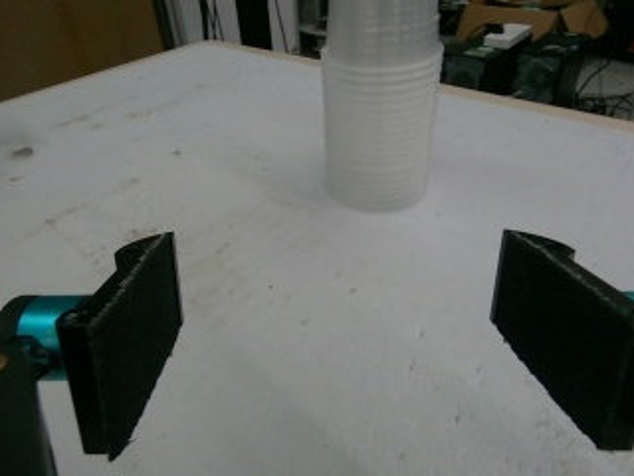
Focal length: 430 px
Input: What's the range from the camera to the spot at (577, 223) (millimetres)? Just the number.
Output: 269
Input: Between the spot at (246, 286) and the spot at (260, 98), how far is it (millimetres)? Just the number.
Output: 284
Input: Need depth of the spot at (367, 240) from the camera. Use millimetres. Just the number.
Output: 262
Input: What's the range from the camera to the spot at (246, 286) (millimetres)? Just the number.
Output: 234
